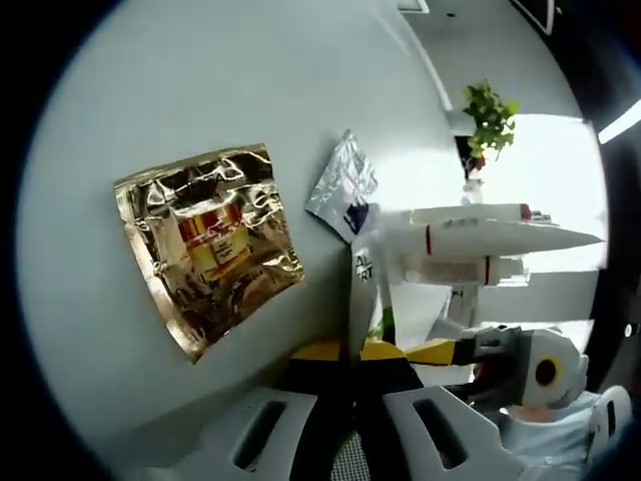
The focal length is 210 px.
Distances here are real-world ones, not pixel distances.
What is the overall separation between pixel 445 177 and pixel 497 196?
79.10 inches

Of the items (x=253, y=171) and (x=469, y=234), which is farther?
(x=469, y=234)

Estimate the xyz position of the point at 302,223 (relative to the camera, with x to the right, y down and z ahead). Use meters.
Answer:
(-0.019, -0.011, 0.100)

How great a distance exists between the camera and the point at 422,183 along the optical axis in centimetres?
26.5

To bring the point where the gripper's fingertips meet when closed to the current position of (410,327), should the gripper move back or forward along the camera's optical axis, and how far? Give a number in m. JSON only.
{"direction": "forward", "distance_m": 0.097}

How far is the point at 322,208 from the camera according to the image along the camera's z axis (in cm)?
10.9

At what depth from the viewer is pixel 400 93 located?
0.759 feet

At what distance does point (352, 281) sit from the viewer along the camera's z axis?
121 mm

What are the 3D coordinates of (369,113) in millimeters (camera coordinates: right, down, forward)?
(23, -114, 156)

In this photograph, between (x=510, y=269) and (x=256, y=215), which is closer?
(x=256, y=215)

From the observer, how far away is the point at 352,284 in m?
0.121

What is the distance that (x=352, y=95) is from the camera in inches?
5.33

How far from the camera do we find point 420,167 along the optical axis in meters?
0.262

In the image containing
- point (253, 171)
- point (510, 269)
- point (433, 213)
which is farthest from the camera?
point (433, 213)

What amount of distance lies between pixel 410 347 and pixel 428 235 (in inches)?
5.84

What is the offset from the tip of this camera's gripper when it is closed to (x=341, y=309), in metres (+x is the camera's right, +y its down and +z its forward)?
(0.002, -0.013, -0.001)

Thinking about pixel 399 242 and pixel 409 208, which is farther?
pixel 409 208

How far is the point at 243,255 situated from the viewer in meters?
0.074

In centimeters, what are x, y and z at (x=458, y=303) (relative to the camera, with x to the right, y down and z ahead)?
(124.2, 60.1, 197.4)

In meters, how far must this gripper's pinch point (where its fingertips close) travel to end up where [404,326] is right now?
0.110

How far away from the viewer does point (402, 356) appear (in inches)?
3.08

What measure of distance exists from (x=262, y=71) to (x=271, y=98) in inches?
0.72

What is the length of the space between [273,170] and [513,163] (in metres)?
2.513

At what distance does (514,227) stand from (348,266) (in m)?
0.122

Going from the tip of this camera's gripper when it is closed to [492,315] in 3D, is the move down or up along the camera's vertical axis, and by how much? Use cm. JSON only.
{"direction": "down", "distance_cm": 77.3}

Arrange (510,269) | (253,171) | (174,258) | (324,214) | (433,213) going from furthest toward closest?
1. (433,213)
2. (510,269)
3. (324,214)
4. (253,171)
5. (174,258)

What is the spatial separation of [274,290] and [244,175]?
0.048 m
